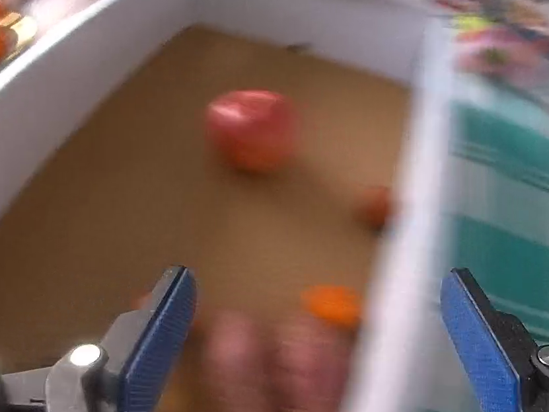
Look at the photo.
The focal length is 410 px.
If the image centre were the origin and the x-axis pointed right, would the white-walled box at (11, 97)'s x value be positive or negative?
negative
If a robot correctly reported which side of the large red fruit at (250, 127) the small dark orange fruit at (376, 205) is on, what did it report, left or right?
right
